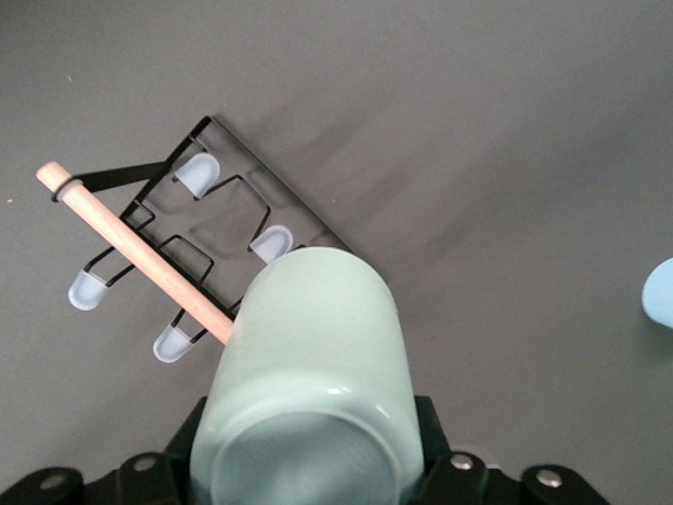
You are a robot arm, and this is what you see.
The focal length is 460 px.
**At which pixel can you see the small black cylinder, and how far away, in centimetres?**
I don't see the small black cylinder anywhere in the frame.

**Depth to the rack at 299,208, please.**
43.3 centimetres

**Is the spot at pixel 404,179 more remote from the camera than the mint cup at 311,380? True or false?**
True

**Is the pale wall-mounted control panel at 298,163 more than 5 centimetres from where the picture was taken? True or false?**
No pale wall-mounted control panel in view, so I can't say.

